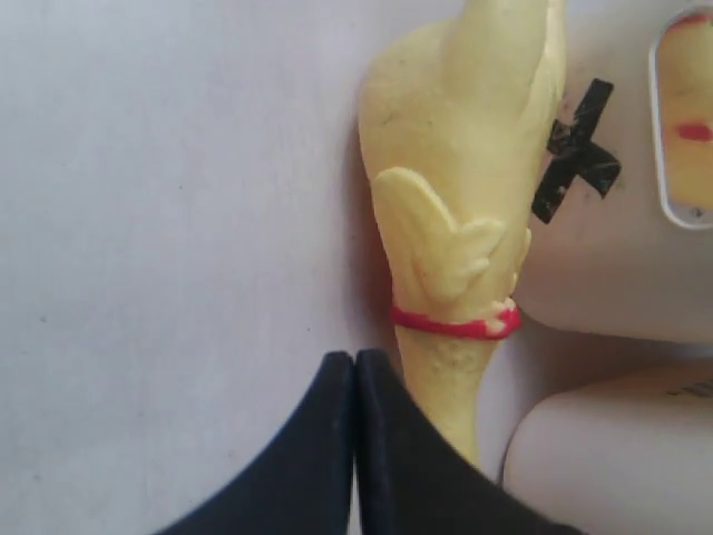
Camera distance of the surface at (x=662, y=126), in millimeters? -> 199 millimeters
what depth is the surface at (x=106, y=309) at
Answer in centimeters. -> 17.8 centimeters
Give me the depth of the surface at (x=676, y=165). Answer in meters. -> 0.195 meters
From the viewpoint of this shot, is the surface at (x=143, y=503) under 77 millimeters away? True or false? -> false
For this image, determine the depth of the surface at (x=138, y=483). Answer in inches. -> 7.0 inches
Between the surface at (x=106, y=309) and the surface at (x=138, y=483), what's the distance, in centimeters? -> 5.7 centimeters
